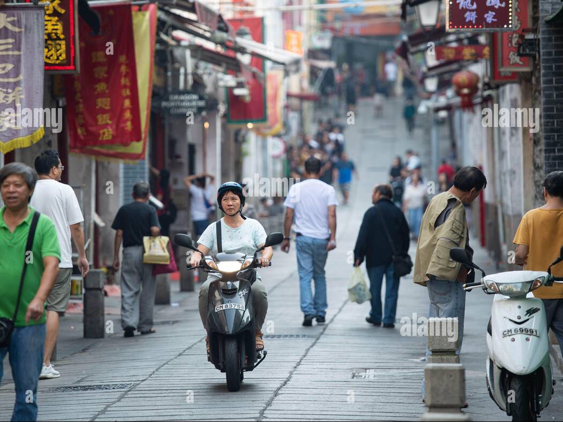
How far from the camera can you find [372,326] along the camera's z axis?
13931mm

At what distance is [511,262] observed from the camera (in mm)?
9174

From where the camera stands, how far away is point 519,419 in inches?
278

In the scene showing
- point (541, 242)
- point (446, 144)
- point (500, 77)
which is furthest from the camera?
point (446, 144)

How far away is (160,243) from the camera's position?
1351cm

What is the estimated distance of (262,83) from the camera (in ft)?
88.5

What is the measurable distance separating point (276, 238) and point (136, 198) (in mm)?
5020

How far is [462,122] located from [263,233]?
97.3 ft

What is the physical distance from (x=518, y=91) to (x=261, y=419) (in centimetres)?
1120

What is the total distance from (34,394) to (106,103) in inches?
359

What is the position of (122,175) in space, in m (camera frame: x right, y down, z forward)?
(-3.04, -0.68, 20.97)

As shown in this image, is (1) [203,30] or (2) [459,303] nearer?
(2) [459,303]

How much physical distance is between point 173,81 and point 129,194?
9.58 ft

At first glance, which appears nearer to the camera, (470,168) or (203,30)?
(470,168)

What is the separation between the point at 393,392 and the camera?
9.17m

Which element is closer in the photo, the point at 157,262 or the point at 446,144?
the point at 157,262

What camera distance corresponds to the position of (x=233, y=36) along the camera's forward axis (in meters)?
18.9

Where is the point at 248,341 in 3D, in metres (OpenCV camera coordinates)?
(-0.28, 1.09, 9.12)

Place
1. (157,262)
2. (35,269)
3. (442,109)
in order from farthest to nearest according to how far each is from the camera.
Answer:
(442,109)
(157,262)
(35,269)

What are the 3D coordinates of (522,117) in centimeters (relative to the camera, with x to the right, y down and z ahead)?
(351, -136, 1604)

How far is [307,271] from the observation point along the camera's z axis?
13.6m

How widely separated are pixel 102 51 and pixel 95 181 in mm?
4236

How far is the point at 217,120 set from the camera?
89.7ft
